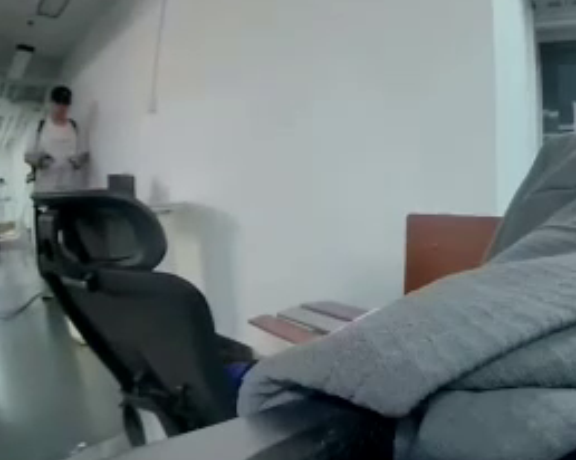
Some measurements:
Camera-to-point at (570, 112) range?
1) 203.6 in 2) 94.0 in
2
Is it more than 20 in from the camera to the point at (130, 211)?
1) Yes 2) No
1
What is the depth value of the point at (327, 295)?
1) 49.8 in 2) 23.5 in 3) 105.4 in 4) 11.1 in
1
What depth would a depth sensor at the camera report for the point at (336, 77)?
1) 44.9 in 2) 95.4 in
1
